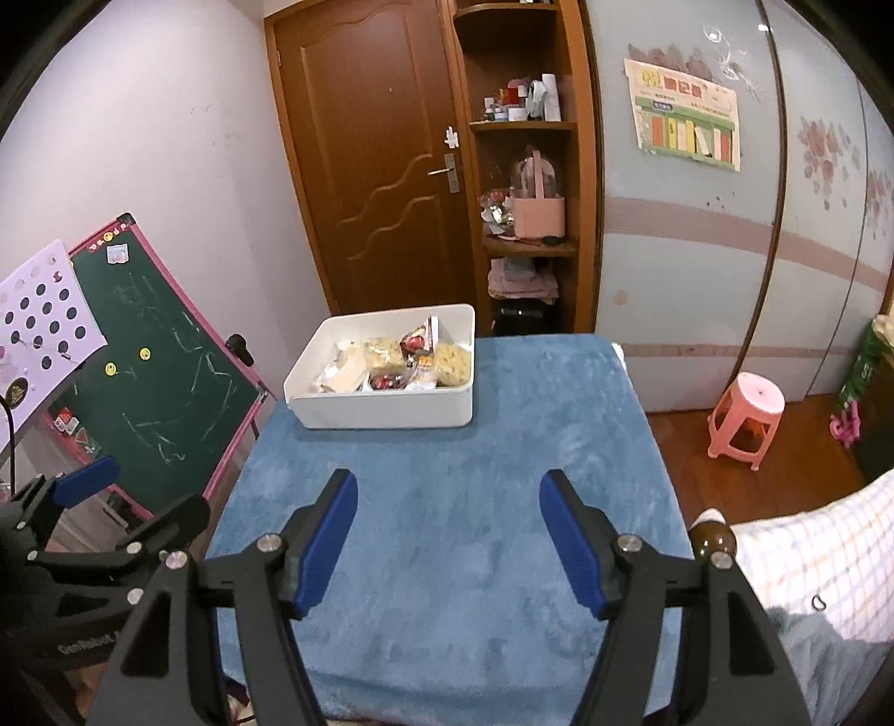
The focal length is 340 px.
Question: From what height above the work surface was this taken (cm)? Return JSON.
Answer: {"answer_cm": 39.3}

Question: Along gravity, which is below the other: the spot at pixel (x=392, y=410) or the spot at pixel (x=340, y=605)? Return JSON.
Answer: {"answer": "spot at pixel (x=340, y=605)"}

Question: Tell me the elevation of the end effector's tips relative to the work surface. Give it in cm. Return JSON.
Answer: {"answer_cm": 28.2}

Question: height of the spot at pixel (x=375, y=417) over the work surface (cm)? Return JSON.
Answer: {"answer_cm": 3.5}

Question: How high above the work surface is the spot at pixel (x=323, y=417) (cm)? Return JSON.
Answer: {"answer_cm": 3.4}

